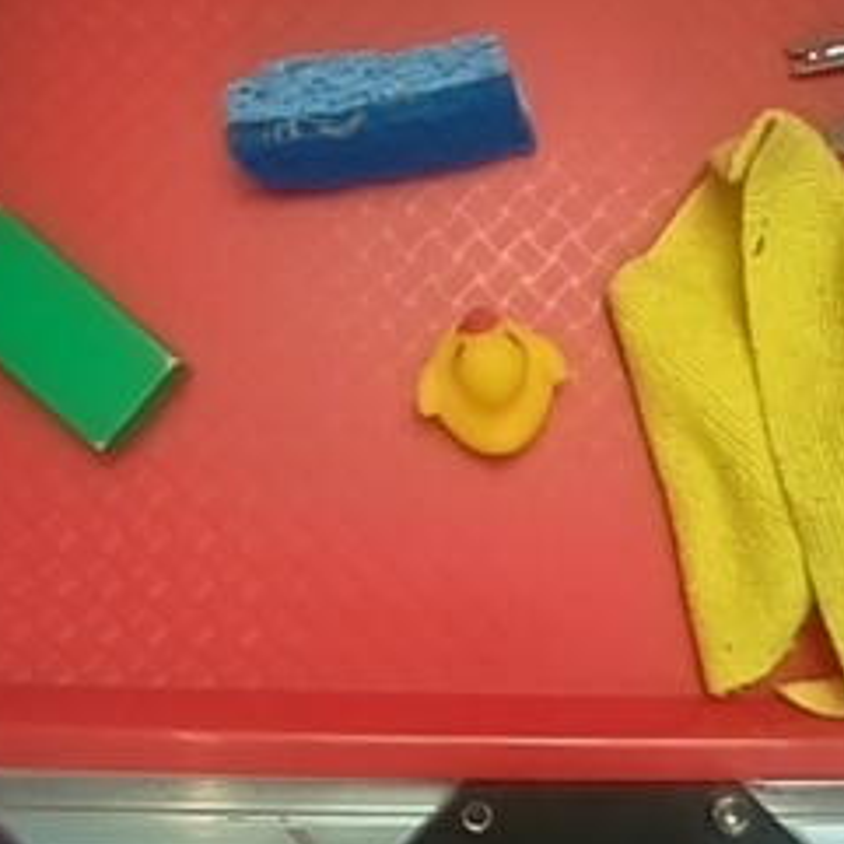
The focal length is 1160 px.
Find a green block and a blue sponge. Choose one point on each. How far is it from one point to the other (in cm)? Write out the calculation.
Green block: pixel (57, 327), depth ≈ 28.0 cm
Blue sponge: pixel (372, 113), depth ≈ 27.0 cm
Offset across the image ≈ 9.2 cm
Depth offset = 28.0 - 27.0 = 1.0 cm
Distance = sqrt(offset across the image^2 + depth offset^2) = sqrt(9.2^2 + 1.0^2) = 9.3 cm
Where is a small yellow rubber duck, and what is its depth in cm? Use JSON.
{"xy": [495, 379], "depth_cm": 27.4}
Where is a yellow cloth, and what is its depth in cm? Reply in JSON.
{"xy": [782, 400], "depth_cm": 26.8}
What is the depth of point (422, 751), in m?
0.277
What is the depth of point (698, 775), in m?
0.276
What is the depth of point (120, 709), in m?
0.282
